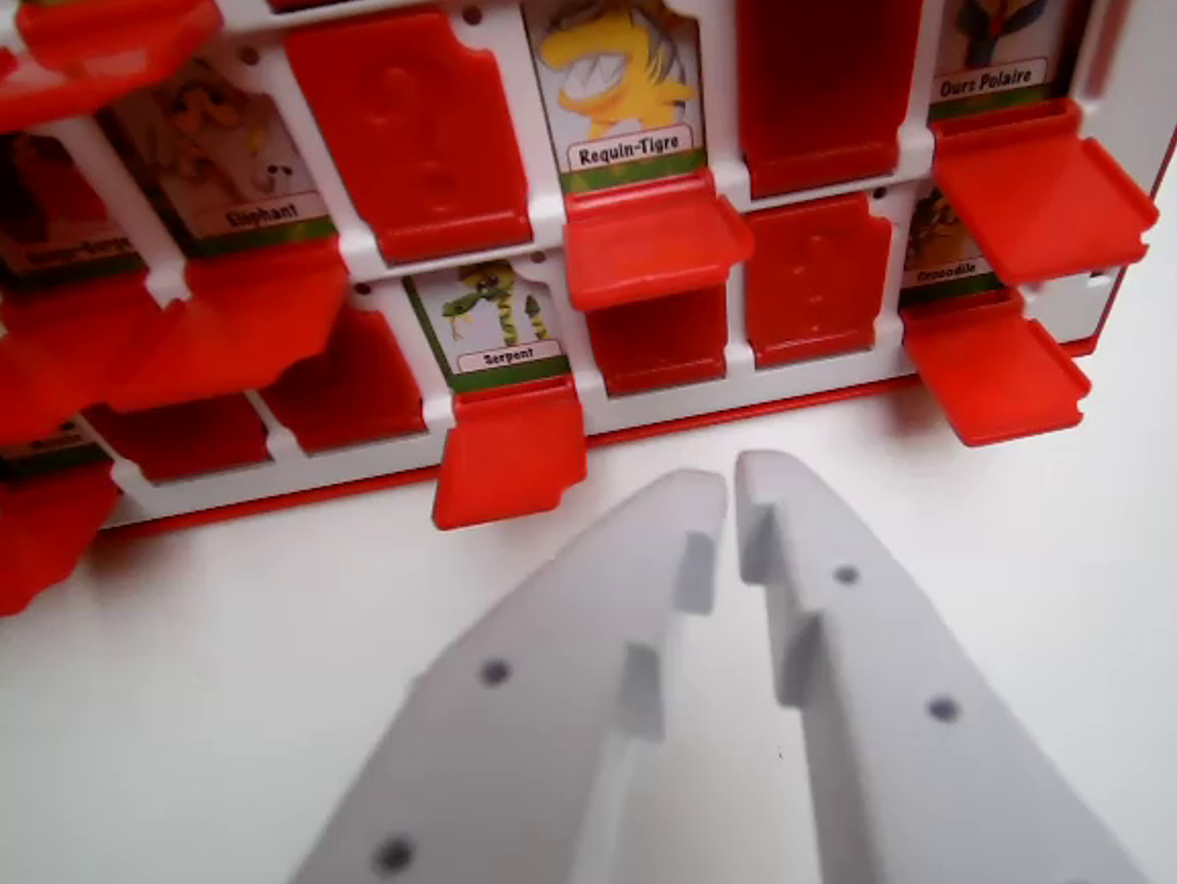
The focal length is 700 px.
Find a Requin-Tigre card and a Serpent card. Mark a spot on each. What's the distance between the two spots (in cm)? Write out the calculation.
Requin-Tigre card: at (615, 78), depth ≈ 11.1 cm
Serpent card: at (490, 319), depth ≈ 14.0 cm
Gap across the image ≈ 4.3 cm
Depth gap = 14.0 − 11.1 = 2.9 cm
Distance = √(gap across the image² + depth gap²) = √(4.3² + 2.9²) = 5.2 cm
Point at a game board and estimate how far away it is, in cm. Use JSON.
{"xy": [615, 399], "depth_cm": 14.9}
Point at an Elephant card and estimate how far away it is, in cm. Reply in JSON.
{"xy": [221, 143], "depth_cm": 10.9}
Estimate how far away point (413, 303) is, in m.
0.131
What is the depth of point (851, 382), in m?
0.156
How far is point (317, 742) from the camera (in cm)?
15.6
